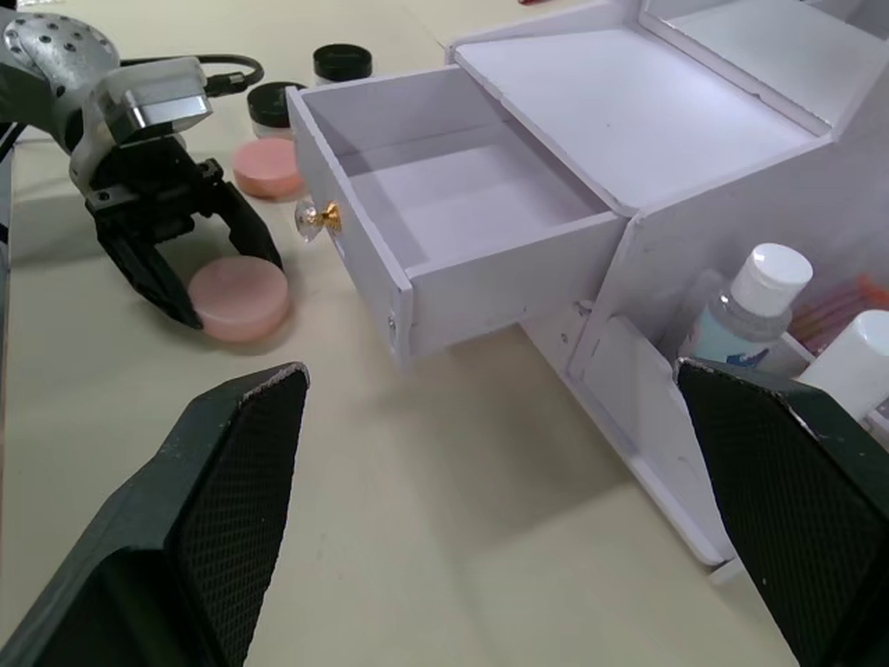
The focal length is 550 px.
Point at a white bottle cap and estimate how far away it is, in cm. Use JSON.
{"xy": [850, 368], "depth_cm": 17.4}
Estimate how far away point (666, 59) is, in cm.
29.3
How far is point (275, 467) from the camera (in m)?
0.08
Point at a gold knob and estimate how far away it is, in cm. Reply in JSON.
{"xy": [313, 221], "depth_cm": 23.7}
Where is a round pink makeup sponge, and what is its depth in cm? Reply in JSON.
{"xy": [239, 295], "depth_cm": 30.6}
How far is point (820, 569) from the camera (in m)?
0.07
